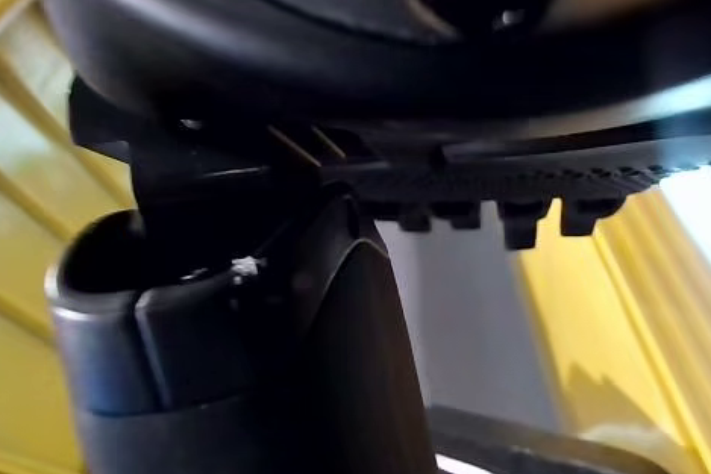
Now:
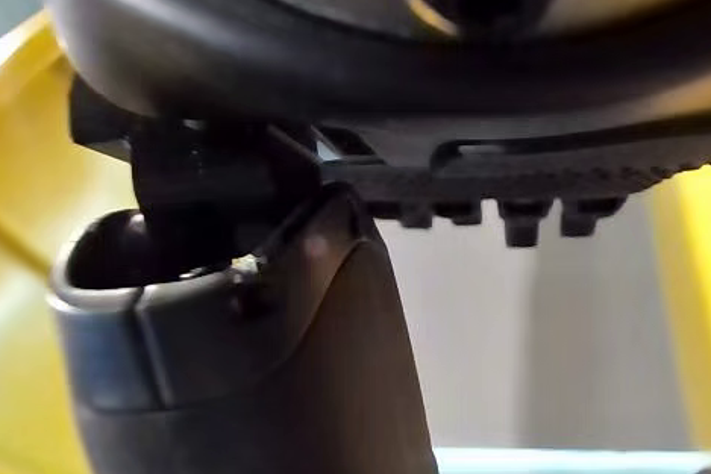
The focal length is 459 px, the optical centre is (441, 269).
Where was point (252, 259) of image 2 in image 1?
on the gripper
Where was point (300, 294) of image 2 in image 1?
on the gripper
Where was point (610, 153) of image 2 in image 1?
on the gripper
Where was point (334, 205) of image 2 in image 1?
on the gripper
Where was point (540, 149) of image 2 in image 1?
on the gripper
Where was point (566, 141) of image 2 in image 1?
on the gripper
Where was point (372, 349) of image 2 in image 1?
on the gripper
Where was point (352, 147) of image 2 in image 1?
on the gripper
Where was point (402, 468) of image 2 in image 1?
on the gripper
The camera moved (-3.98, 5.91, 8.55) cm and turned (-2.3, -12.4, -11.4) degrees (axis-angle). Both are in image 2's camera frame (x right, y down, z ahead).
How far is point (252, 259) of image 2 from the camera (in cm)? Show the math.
Match in image 1: it moves with the camera, so can't triangulate
Depth by eye ≈ 5.8 cm
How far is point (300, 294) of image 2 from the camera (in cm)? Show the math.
Match in image 1: it moves with the camera, so can't triangulate
Depth by eye ≈ 6.2 cm
